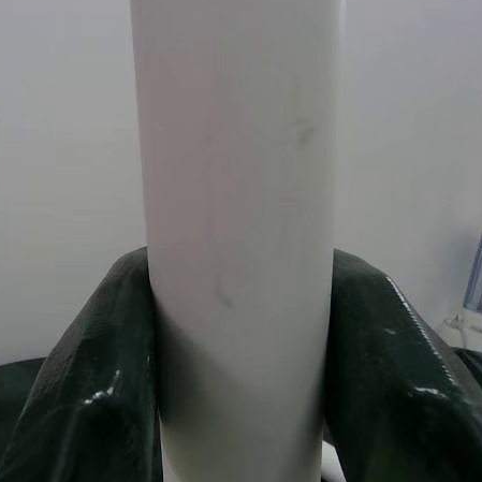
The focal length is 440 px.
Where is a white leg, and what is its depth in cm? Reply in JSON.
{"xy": [237, 59], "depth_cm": 5.9}
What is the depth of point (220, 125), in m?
0.06
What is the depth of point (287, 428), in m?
0.07
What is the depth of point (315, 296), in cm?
6.7
